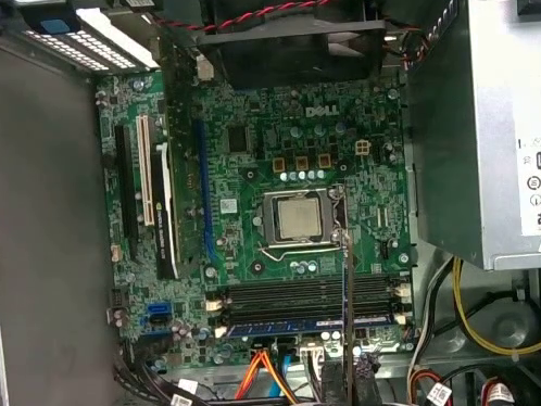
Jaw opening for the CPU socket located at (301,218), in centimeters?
about 4 centimeters
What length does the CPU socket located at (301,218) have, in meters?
about 0.07 meters
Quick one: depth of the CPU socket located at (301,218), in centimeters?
about 34 centimeters
